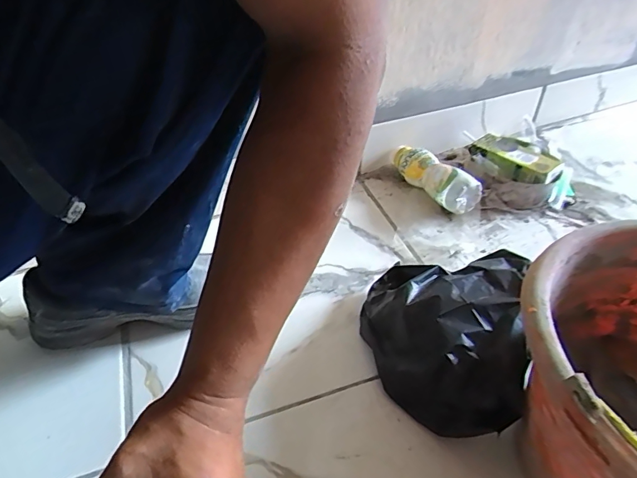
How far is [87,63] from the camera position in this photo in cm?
25.2

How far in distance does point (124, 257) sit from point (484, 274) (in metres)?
0.374

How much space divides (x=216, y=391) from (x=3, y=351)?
42.0 centimetres

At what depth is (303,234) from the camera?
26.8 cm

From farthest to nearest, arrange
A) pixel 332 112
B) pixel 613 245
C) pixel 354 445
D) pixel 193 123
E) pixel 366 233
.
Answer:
pixel 366 233, pixel 354 445, pixel 613 245, pixel 193 123, pixel 332 112

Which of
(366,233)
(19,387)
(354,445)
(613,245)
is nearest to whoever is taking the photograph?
(613,245)

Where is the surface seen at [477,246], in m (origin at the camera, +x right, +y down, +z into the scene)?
(0.234, 0.011, 0.651)

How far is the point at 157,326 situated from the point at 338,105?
1.379 feet

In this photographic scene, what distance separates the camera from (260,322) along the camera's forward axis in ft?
0.902

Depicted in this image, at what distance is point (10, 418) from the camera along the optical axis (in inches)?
18.92

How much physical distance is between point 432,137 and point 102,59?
2.549 ft

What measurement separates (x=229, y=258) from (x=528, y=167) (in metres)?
0.611

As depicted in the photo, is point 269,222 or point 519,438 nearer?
point 269,222

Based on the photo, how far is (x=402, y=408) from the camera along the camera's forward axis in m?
0.470

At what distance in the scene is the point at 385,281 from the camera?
1.872ft

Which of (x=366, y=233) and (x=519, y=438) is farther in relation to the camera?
(x=366, y=233)

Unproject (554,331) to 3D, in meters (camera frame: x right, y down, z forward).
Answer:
(0.164, 0.064, 0.308)

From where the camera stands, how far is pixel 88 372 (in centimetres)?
52.0

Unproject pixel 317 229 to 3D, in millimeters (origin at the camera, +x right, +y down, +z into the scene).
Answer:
(-1, -6, 269)

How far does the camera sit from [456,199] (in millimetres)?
666

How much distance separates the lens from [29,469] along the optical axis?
440 millimetres

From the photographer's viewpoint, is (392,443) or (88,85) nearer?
(88,85)

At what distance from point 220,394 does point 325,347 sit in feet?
0.884
